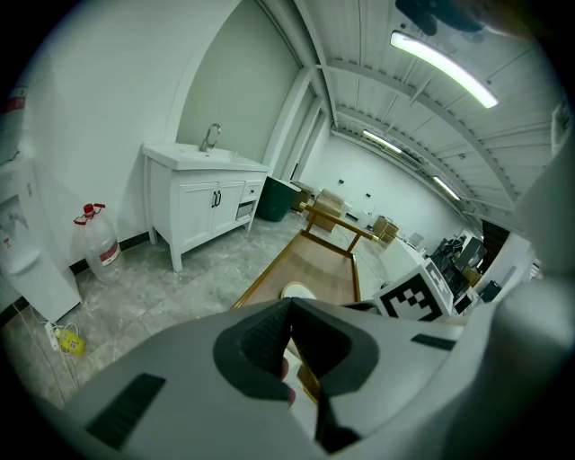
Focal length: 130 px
<question>which is nearer, point (x=405, y=232) or point (x=299, y=116)
[A] point (x=299, y=116)
[B] point (x=405, y=232)</question>
<answer>[A]</answer>
